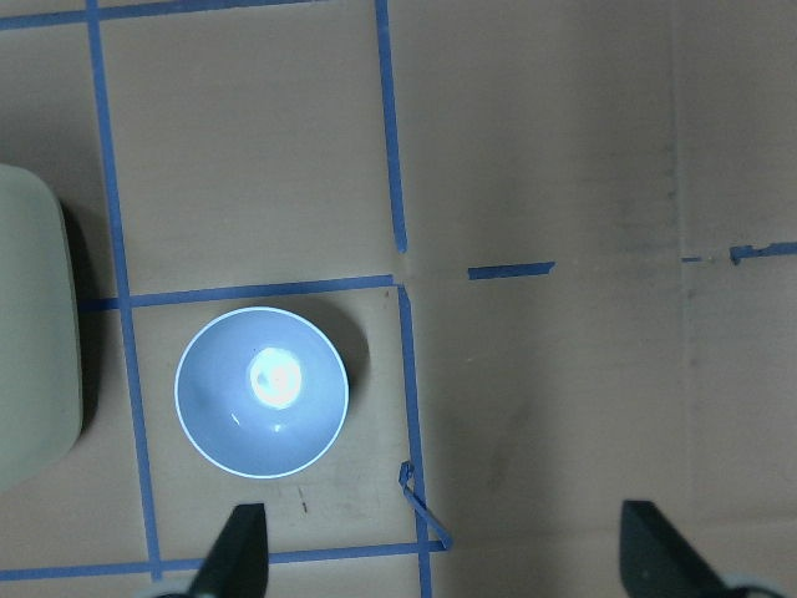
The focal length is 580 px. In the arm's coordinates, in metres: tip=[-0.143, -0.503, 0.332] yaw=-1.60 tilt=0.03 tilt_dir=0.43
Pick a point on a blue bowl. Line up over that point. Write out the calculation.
Blue bowl: pixel (262, 385)
Going straight down, the gripper lands at: (421, 335)
Offset right in the picture ≈ -0.139 m
Offset up in the picture ≈ -0.043 m
Picture right, in the arm's axes = (cos(yaw), sin(yaw)) = (cos(-1.60), sin(-1.60)) = (-0.029, -1.000)
Picture up, in the arm's axes = (-sin(yaw), cos(yaw)) = (1.000, -0.029)
Move = offset right × picture right + offset up × picture up = -0.139 × (-0.029, -1.000) + (-0.043) × (1.000, -0.029) = (-0.039, 0.140) m
New position = tip + move = (-0.143, -0.503) + (-0.039, 0.140) = (-0.182, -0.363) m
Distance to move = √((-0.039)² + 0.140²) = 0.145 m
Lined up before the move (within 0.02 m)? 0.145 ≥ 0.02, so no
